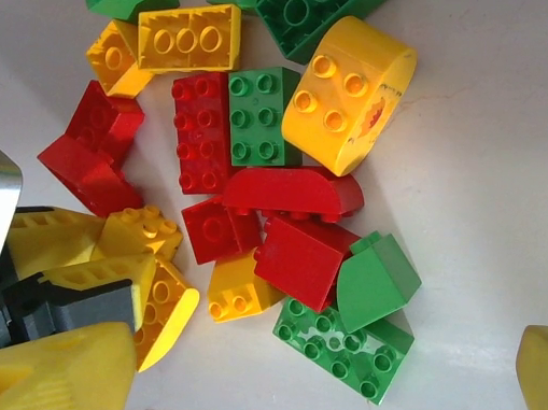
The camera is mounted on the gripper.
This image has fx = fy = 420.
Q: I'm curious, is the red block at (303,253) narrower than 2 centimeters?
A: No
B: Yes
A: A
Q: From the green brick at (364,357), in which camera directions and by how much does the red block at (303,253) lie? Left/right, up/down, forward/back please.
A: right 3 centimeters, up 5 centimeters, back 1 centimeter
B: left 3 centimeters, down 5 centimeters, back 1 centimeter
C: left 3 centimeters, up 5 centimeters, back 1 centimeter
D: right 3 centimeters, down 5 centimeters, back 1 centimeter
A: C
